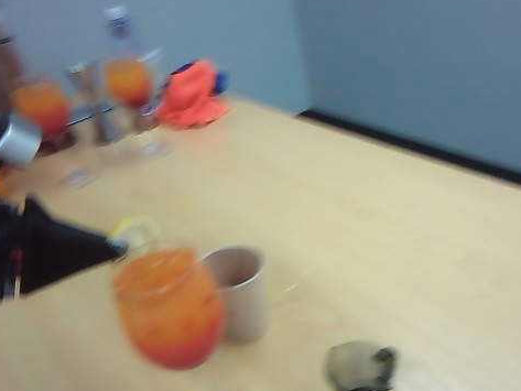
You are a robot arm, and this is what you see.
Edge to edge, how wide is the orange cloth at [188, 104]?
15 cm
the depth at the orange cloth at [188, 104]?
112 cm
